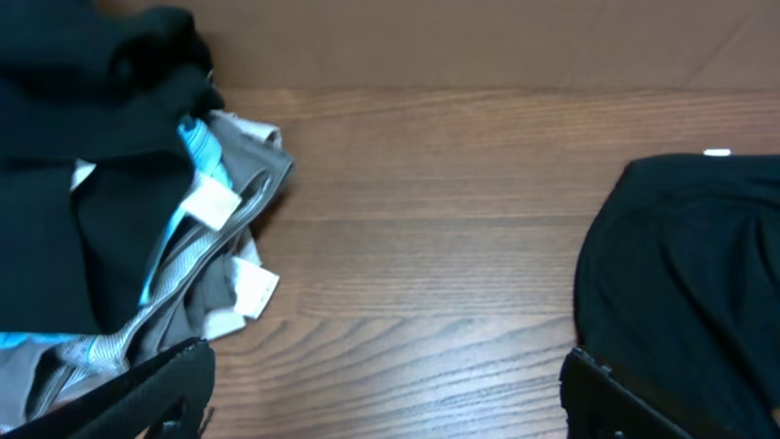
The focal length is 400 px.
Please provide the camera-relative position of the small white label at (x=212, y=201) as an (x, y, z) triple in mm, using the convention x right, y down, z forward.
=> (-116, -12, 255)
